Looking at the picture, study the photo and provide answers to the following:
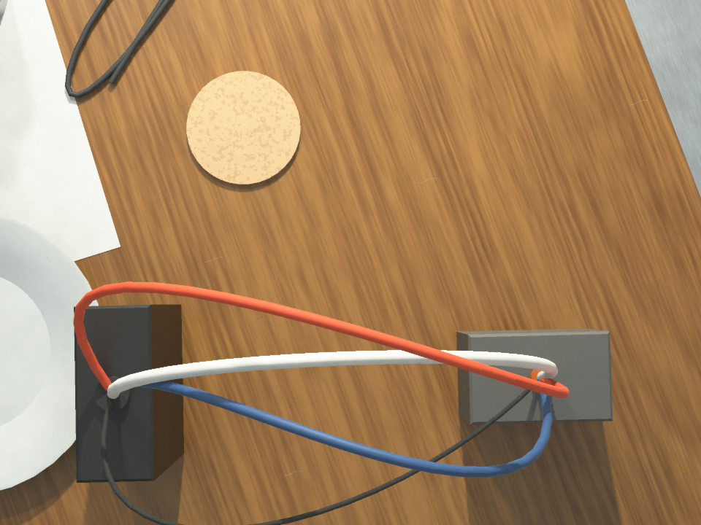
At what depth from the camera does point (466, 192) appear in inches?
35.37

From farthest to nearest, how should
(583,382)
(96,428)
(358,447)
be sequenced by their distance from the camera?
(583,382), (96,428), (358,447)

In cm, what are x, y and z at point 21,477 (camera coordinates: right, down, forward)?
(-26.0, 17.1, 87.0)

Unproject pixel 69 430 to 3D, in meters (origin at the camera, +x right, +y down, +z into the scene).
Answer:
(-0.223, 0.134, 0.873)

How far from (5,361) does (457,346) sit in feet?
1.20

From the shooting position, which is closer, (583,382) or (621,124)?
(583,382)

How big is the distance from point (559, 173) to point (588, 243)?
6.2 centimetres

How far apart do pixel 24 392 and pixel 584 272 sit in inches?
18.27

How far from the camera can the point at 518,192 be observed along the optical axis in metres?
0.90

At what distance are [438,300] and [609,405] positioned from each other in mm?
166

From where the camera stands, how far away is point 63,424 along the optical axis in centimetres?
87.5

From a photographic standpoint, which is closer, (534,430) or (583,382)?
(583,382)

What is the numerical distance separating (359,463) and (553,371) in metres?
0.22

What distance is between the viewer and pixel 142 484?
2.918 feet

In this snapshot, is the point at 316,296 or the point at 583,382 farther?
the point at 316,296

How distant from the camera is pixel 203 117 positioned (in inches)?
35.30

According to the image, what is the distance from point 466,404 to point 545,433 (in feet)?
0.42

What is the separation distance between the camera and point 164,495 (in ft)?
2.92

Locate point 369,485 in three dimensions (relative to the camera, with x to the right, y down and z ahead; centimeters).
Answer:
(1.5, 18.0, 89.0)

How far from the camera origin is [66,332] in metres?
0.88

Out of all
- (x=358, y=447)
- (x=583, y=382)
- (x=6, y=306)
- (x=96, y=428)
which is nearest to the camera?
(x=358, y=447)

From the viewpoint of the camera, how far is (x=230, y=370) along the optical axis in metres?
0.64

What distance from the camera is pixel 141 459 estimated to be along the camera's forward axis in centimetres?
75.1
